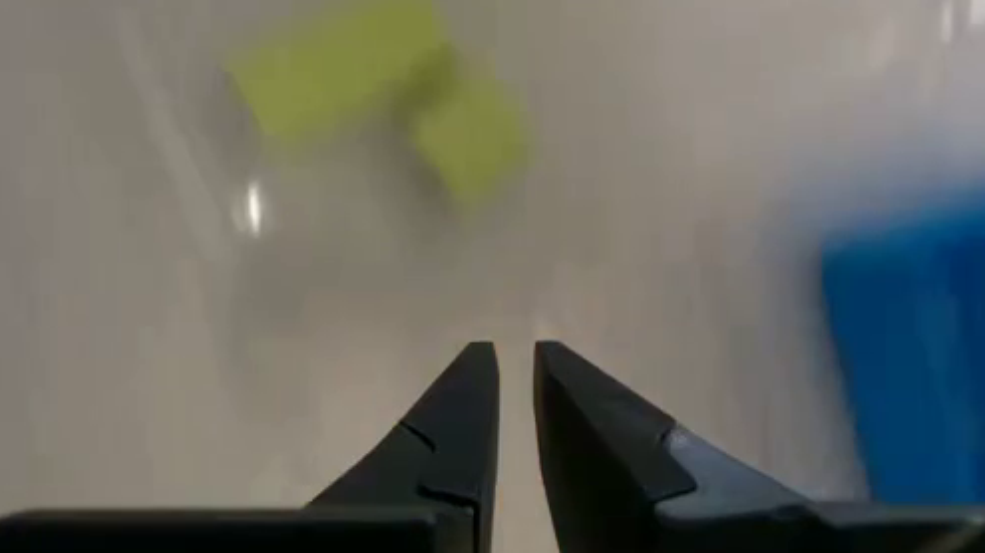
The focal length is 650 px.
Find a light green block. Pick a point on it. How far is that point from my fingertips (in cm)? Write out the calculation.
Where the fingertips would meet: at (529, 373), depth ~ 10.9 cm
Light green block: at (327, 74), depth ~ 18.0 cm
Ahead = object depth - fingertip depth = 18.0 - 10.9 = 7.1 cm
Right of the fingertips ~ -5.0 cm
Down from the fingertips ~ -7.2 cm
Distance = sqrt(ahead**2 + right**2 + down**2) = sqrt(7.1**2 + (-5.0)**2 + (-7.2)**2) = 11.3 cm
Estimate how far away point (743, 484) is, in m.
0.06
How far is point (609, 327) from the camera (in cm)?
21.6
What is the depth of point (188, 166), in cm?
19.3
